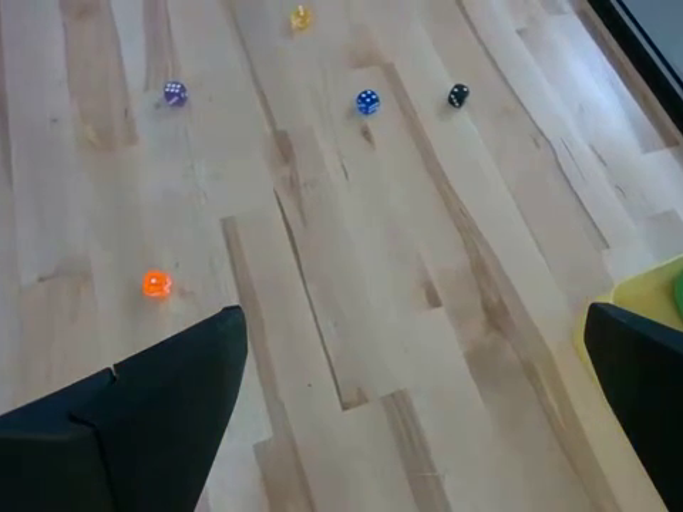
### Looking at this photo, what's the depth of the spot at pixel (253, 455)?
~0.281 m.

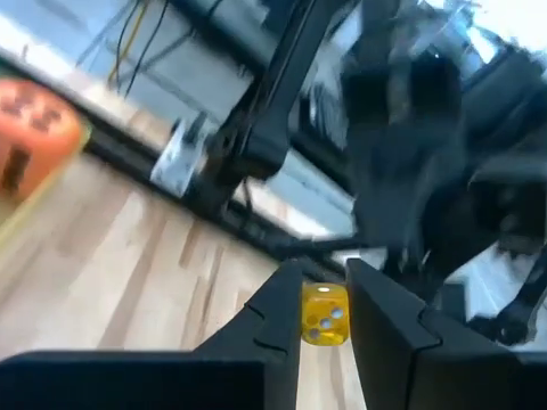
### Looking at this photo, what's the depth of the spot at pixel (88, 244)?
~0.393 m.

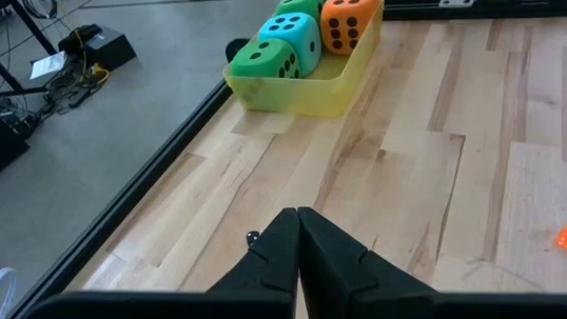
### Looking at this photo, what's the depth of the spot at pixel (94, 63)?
~2.882 m.

